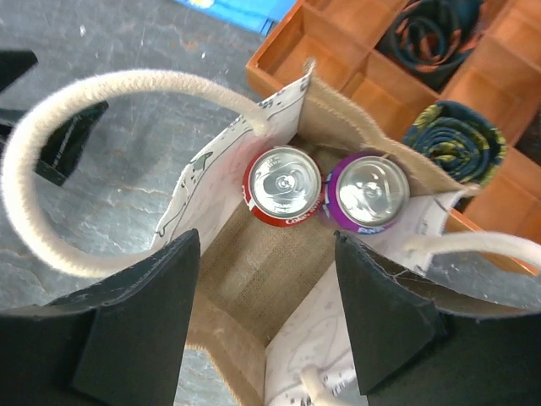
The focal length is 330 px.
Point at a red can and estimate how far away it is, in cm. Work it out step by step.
Position in the image: (283, 186)
Edges: (248, 204), (318, 169)
Span in pixels = √((318 − 248)² + (204 − 169)²) = 78 px
Physical span ≈ 5.9 cm
Distance from the camera = focal length × physical span ÷ span in pixels = 330 × 5.9 ÷ 78 = 25.0 cm
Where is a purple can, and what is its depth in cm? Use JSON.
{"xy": [368, 191], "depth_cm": 24.5}
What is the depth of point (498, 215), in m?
0.354
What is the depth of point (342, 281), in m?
0.134
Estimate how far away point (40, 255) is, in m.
0.133
